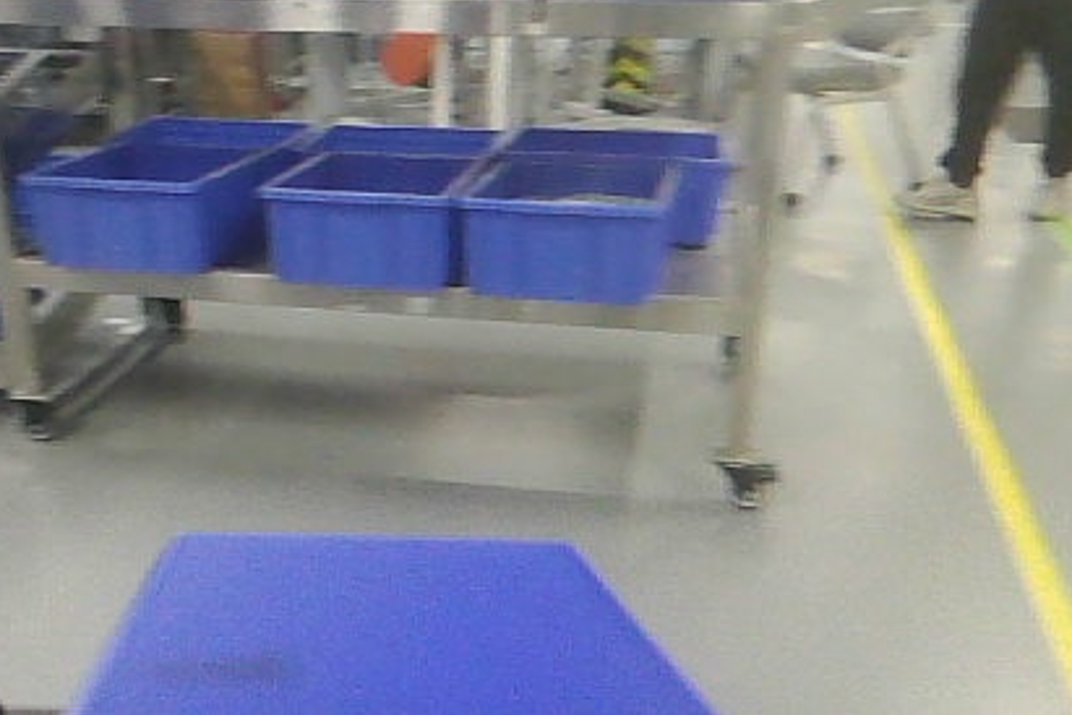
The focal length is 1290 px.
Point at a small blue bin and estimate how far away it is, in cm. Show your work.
Location: (569, 230)
Edges: (465, 232), (671, 232)
Apparent span = 671 - 465 = 206 px
Real span ≈ 33.5 cm
Distance from the camera = focal length × real span / apparent span = 1290 × 33.5 / 206 = 209.8 cm
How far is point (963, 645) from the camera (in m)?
1.932
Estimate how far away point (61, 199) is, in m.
2.400
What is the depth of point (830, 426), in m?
2.617
